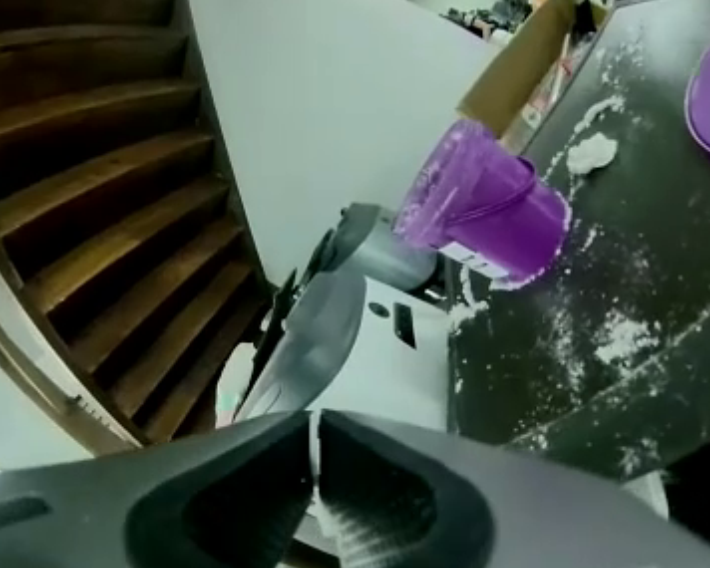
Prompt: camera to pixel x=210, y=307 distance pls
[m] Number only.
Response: 1.495

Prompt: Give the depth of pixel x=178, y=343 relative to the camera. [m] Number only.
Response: 1.279

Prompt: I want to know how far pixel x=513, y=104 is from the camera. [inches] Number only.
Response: 32.7

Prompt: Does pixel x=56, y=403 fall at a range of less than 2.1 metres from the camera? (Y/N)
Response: Y.

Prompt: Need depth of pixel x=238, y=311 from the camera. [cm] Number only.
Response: 184.7

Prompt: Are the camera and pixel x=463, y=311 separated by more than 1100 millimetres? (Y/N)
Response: N.

